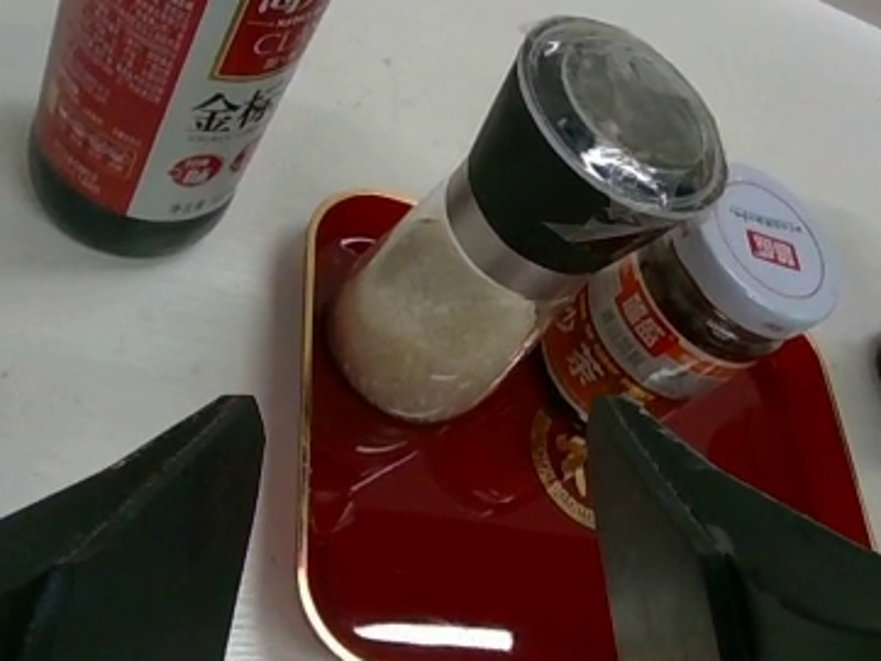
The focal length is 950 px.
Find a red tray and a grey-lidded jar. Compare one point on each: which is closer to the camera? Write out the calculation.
Red tray: pixel (450, 567), depth ≈ 30.3 cm
Grey-lidded jar: pixel (596, 152), depth ≈ 22.3 cm
Depths: 22.3 < 30.3
Closer: grey-lidded jar
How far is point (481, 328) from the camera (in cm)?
27.8
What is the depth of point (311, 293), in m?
0.308
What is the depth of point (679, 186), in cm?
23.1
